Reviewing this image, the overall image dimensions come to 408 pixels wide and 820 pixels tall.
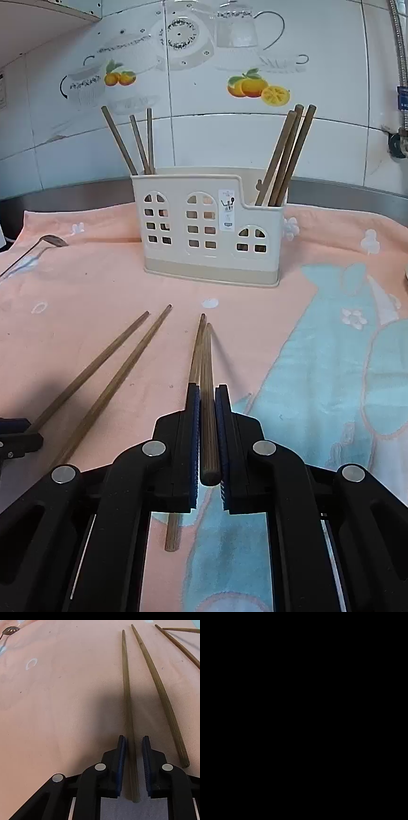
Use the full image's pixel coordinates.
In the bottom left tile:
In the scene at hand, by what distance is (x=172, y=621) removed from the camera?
204mm

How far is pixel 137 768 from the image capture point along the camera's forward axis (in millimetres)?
115

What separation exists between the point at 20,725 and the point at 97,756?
0.346 ft

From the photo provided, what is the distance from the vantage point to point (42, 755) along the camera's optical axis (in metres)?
0.14

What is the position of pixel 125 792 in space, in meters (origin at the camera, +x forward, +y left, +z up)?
(0.108, -0.018, -0.063)

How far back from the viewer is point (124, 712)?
13.9 centimetres

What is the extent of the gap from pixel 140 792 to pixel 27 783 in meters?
0.12

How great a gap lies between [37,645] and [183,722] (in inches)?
10.88

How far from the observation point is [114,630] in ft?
0.67

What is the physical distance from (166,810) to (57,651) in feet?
0.83

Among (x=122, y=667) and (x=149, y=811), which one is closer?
(x=149, y=811)

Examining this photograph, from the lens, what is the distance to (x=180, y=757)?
0.355 ft

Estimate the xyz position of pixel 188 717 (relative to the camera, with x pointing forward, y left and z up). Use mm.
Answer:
(122, -89, 0)

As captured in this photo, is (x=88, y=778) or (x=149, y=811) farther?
(x=149, y=811)

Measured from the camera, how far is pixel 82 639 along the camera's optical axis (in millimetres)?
206

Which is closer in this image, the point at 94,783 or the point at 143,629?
the point at 94,783

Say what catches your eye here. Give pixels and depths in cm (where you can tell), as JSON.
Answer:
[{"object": "brown chopstick", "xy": [127, 685], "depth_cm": 15.1}, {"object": "peach towel", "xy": [53, 694], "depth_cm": 16.5}, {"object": "long slotted spoon", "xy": [11, 630]}]

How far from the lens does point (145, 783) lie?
10.8 cm
